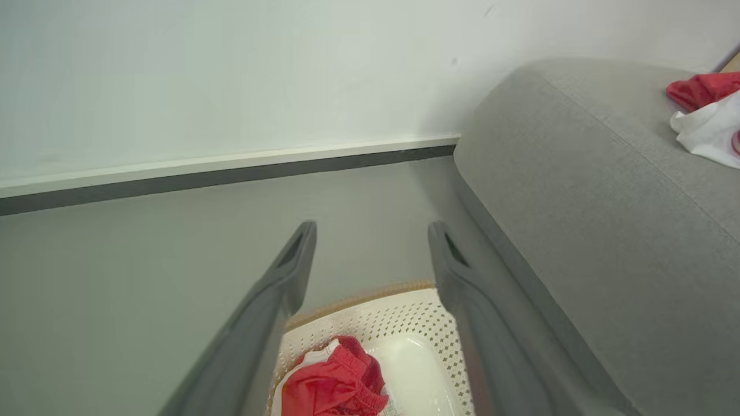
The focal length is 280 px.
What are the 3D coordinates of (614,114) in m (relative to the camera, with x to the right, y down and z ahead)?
(0.319, -0.141, 0.351)

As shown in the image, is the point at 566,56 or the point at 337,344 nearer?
the point at 337,344

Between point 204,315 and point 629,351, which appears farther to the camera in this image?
point 204,315

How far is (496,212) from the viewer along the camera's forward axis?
487 mm

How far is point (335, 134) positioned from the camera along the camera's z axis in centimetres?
56.5

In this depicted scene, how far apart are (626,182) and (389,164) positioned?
458 millimetres

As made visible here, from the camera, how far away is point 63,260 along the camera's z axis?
1.341 ft

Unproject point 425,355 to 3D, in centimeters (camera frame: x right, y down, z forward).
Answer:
(8.6, 21.2, 43.8)

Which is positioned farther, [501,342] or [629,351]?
[629,351]

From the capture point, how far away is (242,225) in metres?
0.517

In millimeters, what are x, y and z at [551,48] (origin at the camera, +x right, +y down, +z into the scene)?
(392, -376, 587)

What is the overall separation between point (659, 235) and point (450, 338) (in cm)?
28.2

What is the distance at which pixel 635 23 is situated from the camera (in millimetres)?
600

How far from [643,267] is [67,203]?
0.862 meters

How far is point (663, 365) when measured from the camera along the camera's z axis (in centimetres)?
30.6

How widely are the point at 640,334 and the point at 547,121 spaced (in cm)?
30.2

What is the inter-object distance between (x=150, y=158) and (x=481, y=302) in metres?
0.571

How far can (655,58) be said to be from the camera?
71.4 cm

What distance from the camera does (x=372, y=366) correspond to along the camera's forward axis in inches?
14.19

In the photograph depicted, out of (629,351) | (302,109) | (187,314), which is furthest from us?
(302,109)

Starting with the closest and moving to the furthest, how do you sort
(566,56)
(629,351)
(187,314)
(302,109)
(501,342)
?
(501,342)
(629,351)
(187,314)
(302,109)
(566,56)

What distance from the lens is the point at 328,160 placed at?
23.91 inches

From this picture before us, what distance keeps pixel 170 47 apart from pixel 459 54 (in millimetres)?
472
